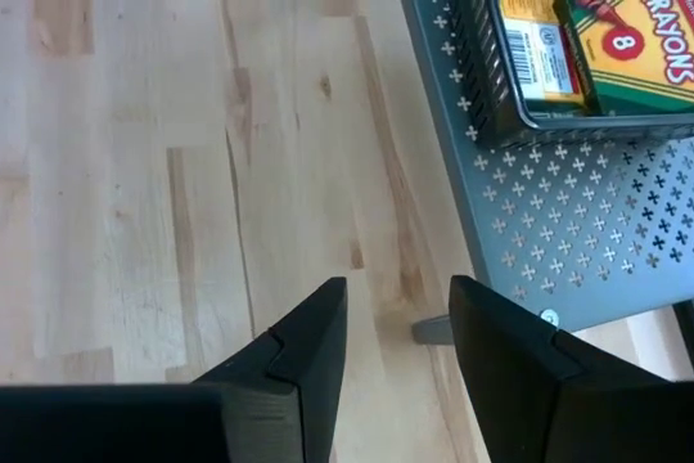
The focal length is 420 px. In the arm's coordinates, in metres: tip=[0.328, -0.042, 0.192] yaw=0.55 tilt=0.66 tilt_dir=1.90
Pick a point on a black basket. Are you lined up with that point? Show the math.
Black basket: pixel (508, 127)
Where the gripper would land if it went straight down: (335, 334)
Error right in the image: about 0.057 m
Error up in the image: about 0.079 m
Image right, in the arm's axes = (cos(yaw), sin(yaw)) = (cos(0.55), sin(0.55)) = (0.853, 0.523)
Image up, in the arm's axes = (-sin(yaw), cos(yaw)) = (-0.523, 0.853)
Move = error right * image right + error up * image up = 0.057 * (0.853, 0.523) + 0.079 * (-0.523, 0.853) = (0.007, 0.097) m
Target = tip + move = (0.328, -0.042) + (0.007, 0.097) = (0.335, 0.055) m
Length of the move = sqrt(0.007^2 + 0.097^2) = 0.097 m
Lined up (within 0.02 m)? 0.097 >= 0.02, so no
